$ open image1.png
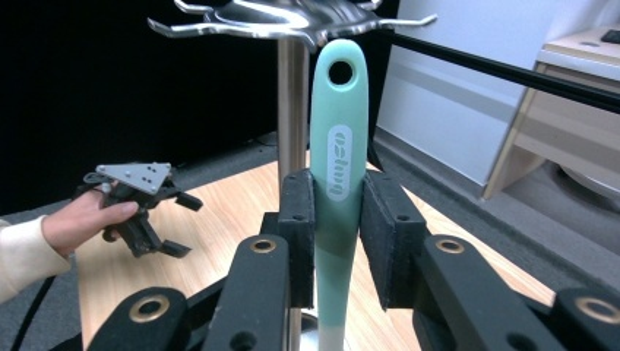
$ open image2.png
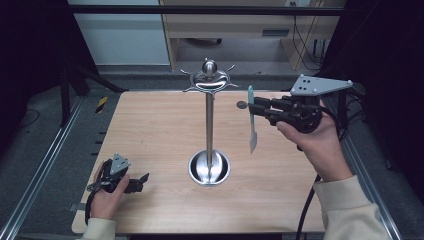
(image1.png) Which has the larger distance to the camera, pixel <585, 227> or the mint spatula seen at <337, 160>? pixel <585, 227>
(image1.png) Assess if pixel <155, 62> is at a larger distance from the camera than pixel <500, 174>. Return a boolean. false
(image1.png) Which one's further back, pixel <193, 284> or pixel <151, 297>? pixel <193, 284>
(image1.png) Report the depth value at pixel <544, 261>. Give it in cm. roughly 131.7 centimetres
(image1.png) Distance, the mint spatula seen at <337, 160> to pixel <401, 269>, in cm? roughly 3.6 centimetres
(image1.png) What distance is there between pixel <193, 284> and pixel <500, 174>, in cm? roughly 155.7 centimetres
